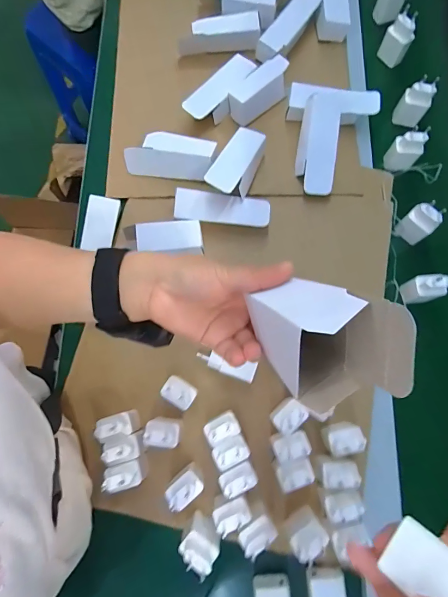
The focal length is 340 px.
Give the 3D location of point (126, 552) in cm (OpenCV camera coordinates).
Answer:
(-13.1, 33.9, 45.3)

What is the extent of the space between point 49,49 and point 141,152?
73.6cm

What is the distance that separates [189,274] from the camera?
0.810 feet

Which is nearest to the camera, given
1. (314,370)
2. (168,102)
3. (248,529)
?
(314,370)

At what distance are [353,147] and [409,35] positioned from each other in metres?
0.206

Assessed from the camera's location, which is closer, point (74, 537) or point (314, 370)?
point (314, 370)

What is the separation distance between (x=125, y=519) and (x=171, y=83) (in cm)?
69.0

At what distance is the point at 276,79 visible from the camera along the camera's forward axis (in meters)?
0.516

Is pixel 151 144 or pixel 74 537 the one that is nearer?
pixel 74 537

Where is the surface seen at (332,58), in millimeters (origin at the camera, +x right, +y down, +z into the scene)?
(188, -415, 587)

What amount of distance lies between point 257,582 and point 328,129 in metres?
0.578

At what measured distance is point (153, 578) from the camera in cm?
43.9

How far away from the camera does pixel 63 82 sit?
1185 mm

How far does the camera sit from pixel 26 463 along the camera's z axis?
0.227 m

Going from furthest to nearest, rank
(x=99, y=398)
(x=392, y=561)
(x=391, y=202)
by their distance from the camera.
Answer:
(x=391, y=202)
(x=99, y=398)
(x=392, y=561)

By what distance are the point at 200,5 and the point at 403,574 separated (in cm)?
75.7

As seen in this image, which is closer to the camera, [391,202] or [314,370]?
[314,370]

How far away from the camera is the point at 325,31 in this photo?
1.854 ft

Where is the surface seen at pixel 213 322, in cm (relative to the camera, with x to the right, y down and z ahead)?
(-0.8, 1.9, 26.8)

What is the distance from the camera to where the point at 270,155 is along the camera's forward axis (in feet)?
1.803

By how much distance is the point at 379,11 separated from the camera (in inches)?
23.06

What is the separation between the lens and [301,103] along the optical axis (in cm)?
51.0

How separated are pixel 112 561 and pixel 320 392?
444mm
